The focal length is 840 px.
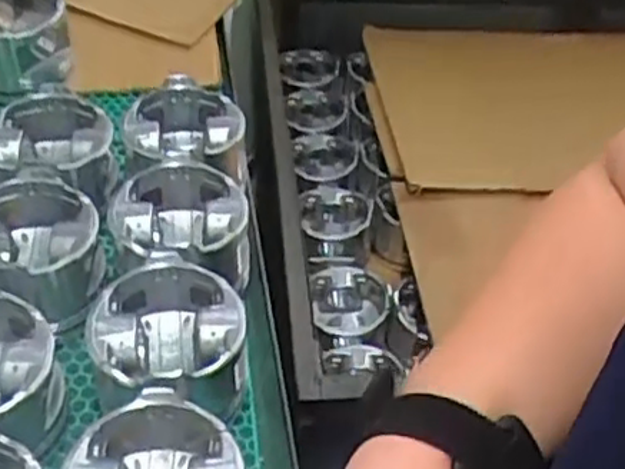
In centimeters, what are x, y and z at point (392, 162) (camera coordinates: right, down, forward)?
(14.4, -13.0, 151.1)

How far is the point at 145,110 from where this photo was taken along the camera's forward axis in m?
0.787

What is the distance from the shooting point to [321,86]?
6.082 feet

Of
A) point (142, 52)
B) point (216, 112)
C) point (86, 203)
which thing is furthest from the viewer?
point (142, 52)

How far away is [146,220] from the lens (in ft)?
2.160

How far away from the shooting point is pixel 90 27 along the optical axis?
1060 millimetres

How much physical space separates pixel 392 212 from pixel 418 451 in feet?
3.238

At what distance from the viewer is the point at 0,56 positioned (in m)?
0.854

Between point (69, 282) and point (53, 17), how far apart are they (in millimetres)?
376

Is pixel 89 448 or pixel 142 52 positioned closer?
pixel 89 448

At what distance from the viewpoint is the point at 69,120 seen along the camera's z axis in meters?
0.792

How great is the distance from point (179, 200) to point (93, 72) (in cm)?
51.9

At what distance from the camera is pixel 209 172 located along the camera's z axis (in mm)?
716

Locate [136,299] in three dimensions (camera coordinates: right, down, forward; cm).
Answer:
(-12.5, 4.6, 60.6)

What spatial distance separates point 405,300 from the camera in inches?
44.43

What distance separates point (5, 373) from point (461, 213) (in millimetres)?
846

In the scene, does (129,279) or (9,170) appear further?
(9,170)

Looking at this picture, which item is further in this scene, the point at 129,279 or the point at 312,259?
the point at 312,259

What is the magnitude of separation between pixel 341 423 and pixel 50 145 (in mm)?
372

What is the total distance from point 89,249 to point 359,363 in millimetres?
444

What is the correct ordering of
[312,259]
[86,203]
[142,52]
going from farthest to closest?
[312,259] → [142,52] → [86,203]

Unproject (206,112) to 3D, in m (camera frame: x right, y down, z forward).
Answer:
(-0.101, -0.117, 0.809)

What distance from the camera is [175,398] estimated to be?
0.510 m
